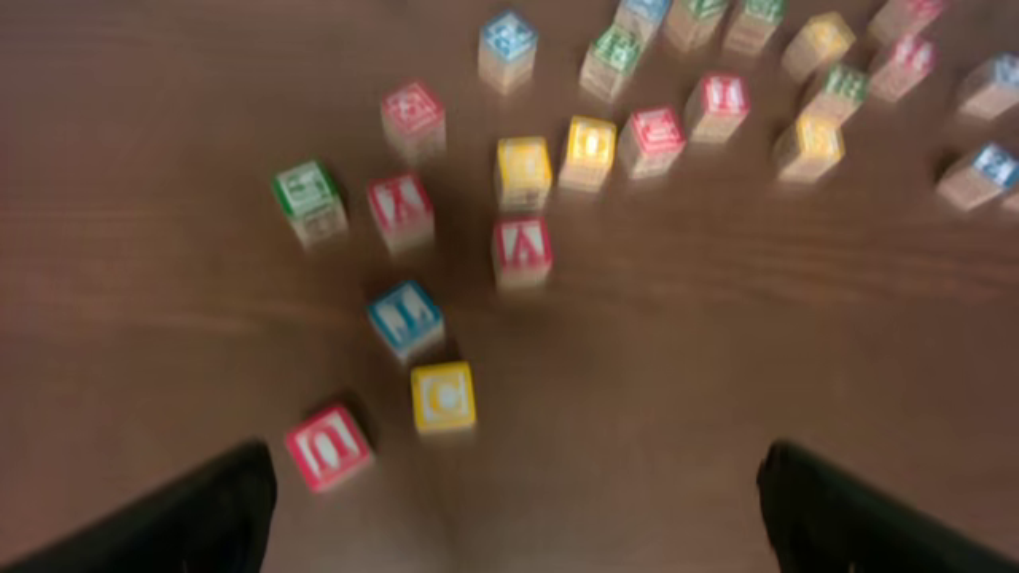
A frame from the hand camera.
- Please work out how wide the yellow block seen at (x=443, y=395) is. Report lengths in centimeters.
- 3.0 cm
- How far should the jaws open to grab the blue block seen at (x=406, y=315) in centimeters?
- 3.1 cm
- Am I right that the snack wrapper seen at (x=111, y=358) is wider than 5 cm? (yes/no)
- not in the image
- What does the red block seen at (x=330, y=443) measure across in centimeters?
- 3.2 cm
